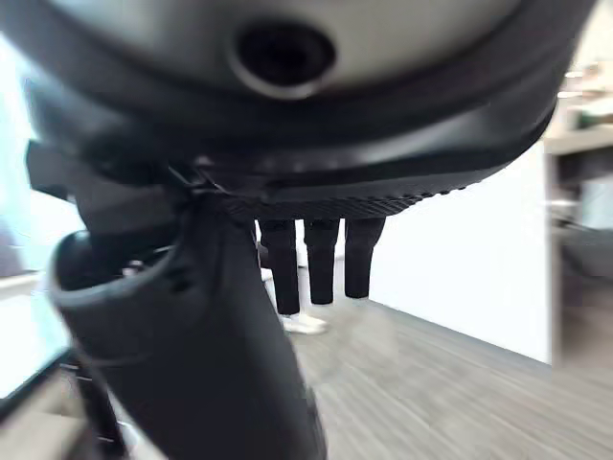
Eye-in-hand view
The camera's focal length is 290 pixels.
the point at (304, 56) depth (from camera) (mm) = 38
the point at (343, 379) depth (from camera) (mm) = 1179
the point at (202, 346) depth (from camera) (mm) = 61
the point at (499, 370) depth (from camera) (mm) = 962
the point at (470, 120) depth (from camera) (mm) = 48
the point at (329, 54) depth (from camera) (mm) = 37
